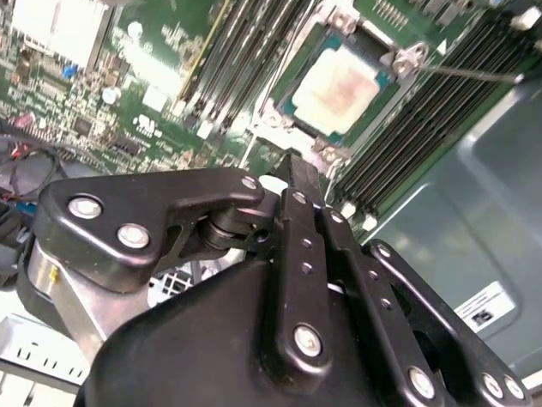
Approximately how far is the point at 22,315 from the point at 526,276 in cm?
29.1

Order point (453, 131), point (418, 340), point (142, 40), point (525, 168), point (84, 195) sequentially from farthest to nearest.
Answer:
point (453, 131)
point (142, 40)
point (525, 168)
point (418, 340)
point (84, 195)

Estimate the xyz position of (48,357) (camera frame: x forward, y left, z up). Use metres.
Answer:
(0.245, 0.162, -0.112)

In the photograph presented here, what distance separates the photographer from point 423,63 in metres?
0.204

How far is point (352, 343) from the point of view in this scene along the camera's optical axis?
77mm

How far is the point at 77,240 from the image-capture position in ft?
0.210

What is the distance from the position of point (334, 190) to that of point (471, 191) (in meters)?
0.088

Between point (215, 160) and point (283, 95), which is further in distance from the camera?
point (215, 160)

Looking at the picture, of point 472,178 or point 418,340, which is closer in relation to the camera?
point 418,340

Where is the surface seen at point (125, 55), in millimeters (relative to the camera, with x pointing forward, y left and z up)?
(208, 90, 91)

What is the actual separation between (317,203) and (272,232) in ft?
0.097

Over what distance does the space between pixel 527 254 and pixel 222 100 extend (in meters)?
0.185

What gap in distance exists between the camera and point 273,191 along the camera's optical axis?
0.132 m

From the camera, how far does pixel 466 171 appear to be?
21.4 centimetres

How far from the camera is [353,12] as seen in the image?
189 mm

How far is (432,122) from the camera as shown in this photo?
0.727ft

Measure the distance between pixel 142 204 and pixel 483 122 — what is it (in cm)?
22.7

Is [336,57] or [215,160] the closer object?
[336,57]

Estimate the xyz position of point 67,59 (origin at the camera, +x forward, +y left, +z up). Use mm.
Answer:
(204, 124, 87)

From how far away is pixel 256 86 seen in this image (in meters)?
0.214

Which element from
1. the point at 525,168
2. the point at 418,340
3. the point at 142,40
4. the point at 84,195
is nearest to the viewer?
the point at 84,195

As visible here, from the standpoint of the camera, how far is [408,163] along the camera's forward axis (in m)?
0.239

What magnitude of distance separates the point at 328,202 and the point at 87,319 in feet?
0.695
